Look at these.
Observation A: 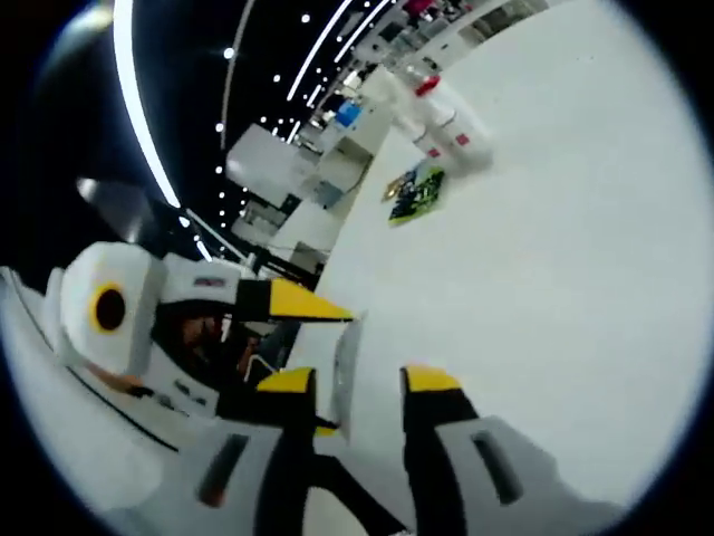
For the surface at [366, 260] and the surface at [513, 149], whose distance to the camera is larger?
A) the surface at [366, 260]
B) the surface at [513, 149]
A) the surface at [366, 260]
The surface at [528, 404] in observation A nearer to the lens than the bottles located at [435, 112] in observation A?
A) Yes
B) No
A) Yes
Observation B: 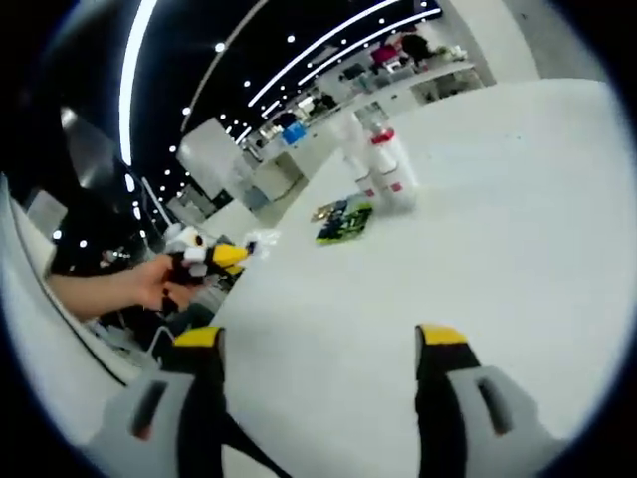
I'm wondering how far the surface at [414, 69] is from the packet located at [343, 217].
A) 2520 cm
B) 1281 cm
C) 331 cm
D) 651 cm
C) 331 cm
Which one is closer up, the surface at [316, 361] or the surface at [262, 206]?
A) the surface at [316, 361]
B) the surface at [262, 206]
A) the surface at [316, 361]
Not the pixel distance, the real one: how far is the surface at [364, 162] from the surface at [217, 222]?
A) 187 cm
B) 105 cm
A) 187 cm
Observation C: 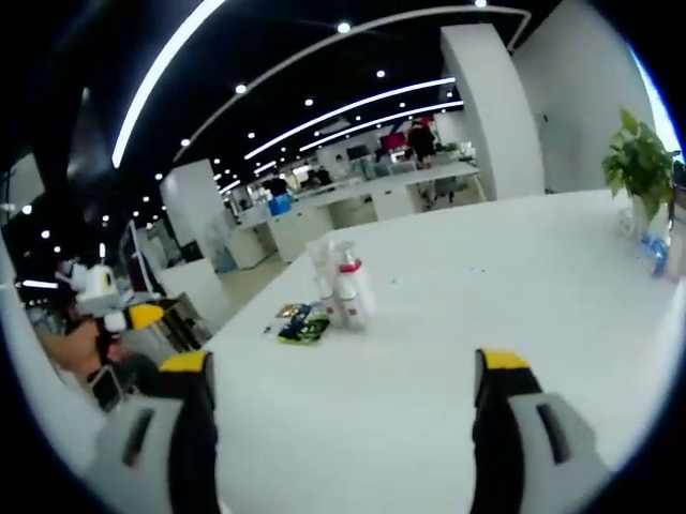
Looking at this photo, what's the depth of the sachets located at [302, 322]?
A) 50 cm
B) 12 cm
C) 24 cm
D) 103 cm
A) 50 cm
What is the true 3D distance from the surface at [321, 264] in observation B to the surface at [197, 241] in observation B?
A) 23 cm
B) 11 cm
A) 23 cm
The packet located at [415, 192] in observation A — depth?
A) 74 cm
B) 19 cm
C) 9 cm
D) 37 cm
D) 37 cm
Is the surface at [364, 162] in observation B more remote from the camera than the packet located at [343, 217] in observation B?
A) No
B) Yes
A) No
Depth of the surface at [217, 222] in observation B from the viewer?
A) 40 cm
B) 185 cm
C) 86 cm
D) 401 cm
B) 185 cm
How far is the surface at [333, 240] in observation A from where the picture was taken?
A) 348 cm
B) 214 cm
B) 214 cm
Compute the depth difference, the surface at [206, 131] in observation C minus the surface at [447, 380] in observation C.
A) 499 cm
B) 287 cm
B) 287 cm
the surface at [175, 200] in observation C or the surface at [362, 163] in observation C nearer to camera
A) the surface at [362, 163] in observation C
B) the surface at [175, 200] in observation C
B) the surface at [175, 200] in observation C
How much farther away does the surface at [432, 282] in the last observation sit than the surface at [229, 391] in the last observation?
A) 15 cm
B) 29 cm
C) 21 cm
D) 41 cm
A) 15 cm
